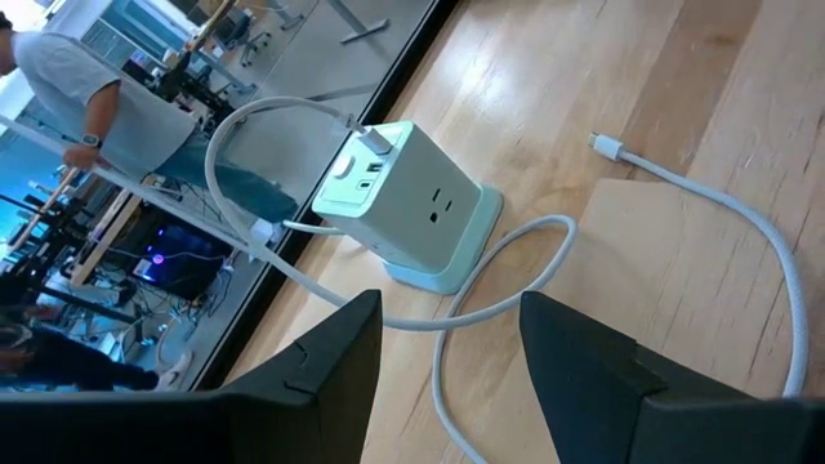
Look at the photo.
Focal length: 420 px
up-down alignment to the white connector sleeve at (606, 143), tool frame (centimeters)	up: 2.3
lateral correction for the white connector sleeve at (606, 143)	right
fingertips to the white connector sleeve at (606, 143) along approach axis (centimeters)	14.5
